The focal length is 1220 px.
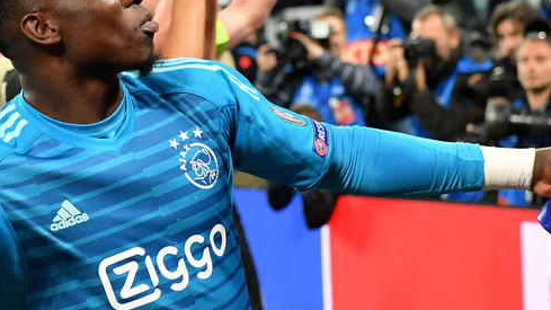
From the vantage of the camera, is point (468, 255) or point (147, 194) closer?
point (147, 194)

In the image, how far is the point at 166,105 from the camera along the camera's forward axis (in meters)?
2.29

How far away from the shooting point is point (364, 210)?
5.52m

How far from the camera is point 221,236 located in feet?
7.56

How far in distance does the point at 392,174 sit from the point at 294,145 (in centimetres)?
20

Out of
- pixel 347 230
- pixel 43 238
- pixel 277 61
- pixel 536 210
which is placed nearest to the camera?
pixel 43 238

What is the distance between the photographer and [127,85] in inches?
92.2

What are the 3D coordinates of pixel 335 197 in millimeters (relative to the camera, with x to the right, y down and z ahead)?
(277, 198, 5636)

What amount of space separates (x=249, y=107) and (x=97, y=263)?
45cm

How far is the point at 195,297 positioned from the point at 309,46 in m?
5.00

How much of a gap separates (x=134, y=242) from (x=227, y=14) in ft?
6.63

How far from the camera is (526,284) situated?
4701mm

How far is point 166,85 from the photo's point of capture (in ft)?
7.64

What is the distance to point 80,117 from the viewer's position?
7.35ft

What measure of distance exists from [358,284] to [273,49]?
109 inches

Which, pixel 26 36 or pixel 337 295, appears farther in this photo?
pixel 337 295

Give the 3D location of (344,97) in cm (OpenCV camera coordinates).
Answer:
(41, -35, 731)

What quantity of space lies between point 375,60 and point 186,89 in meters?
5.81

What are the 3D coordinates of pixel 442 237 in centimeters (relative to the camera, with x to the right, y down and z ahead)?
(70, 34, 508)

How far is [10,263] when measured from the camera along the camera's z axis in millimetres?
2133

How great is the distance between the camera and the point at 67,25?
7.25ft

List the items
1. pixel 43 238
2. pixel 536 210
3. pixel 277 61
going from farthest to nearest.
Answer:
pixel 277 61, pixel 536 210, pixel 43 238

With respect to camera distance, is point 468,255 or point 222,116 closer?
point 222,116
